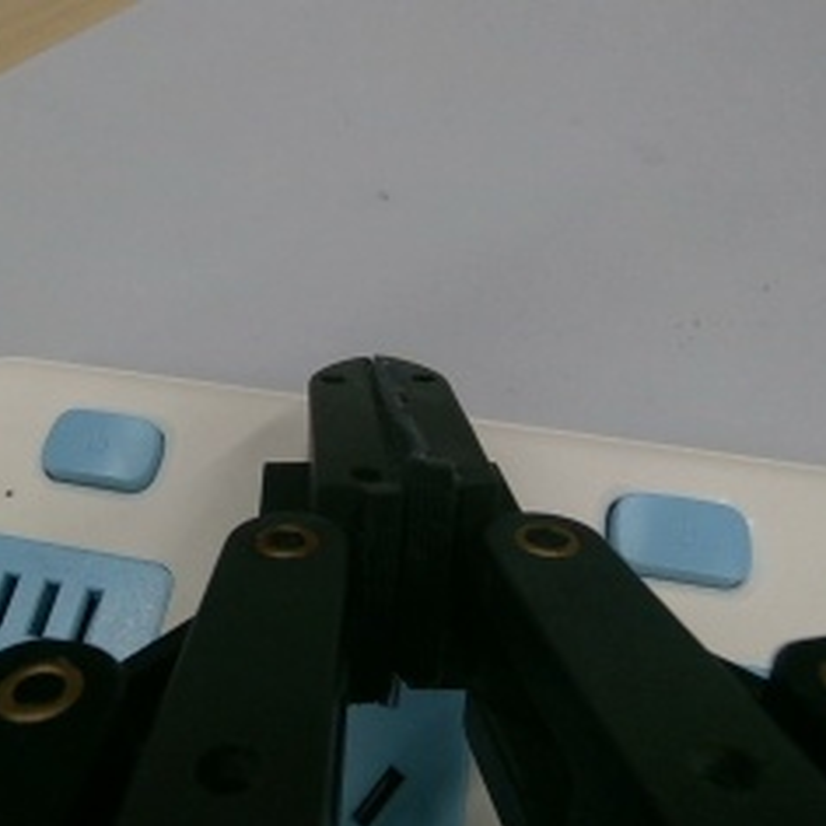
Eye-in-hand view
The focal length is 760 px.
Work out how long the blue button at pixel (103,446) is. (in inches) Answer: 0.7
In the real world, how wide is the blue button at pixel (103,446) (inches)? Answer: 0.4
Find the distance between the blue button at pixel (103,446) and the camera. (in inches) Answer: 4.5
